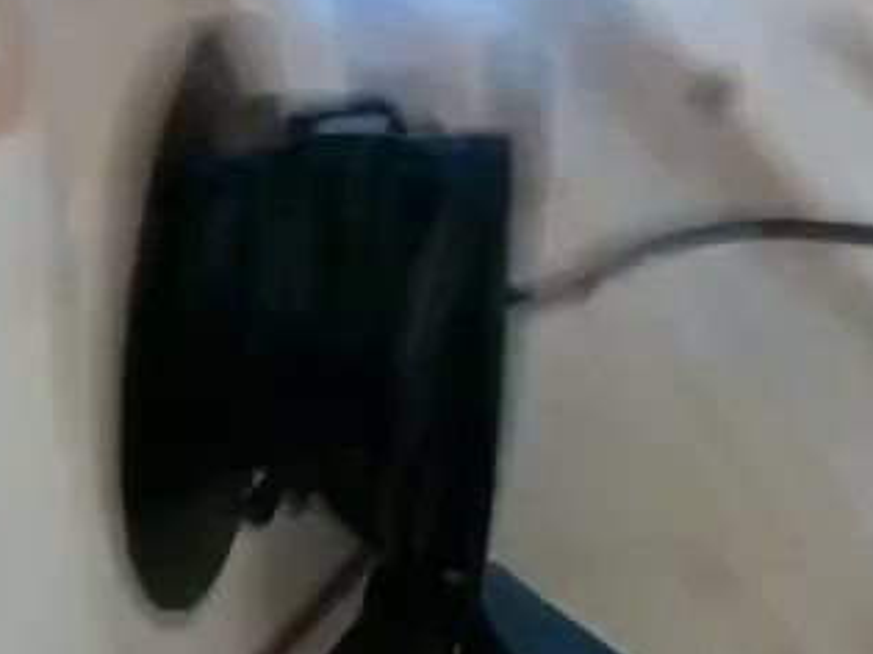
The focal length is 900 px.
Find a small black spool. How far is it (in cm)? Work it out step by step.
Pixel: (322, 248)
Opposite edges: (128, 314), (502, 336)
Size in the image = √((502 − 128)² + (336 − 314)²) = 375 px
Real size ≈ 3.8 cm
Distance from the camera = focal length × real size / size in the image = 900 × 3.8 / 375 = 9.1 cm
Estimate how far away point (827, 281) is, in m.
0.141
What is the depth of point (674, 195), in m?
0.157
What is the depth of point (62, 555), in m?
0.142
